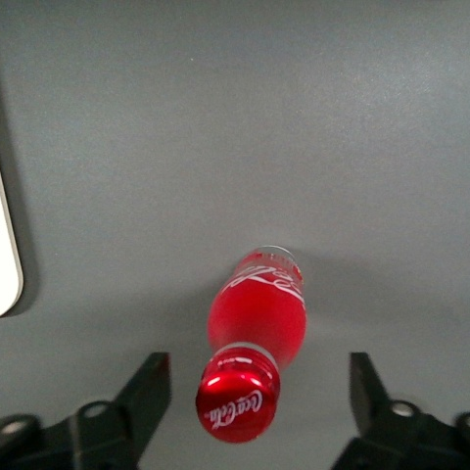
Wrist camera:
The vertical direction in the image that takes the gripper toward the bottle is up.
Shifting the red cap at [240, 384] onto where the bottle at [258, 317] is means going, along the camera's axes, 0 centimetres to the right, 1 centimetre up and 5 centimetres forward.
